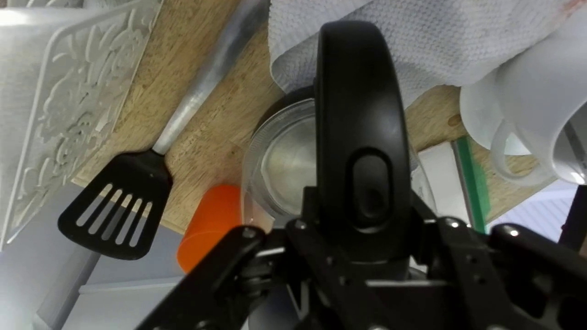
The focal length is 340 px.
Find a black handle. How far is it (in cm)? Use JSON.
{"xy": [361, 138], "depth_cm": 13.7}
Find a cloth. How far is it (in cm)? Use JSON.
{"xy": [451, 37], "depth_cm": 24.6}
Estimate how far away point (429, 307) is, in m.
0.087
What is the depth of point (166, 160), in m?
0.350
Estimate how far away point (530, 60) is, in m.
0.260
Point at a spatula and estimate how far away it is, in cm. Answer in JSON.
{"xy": [135, 178], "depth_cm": 34.7}
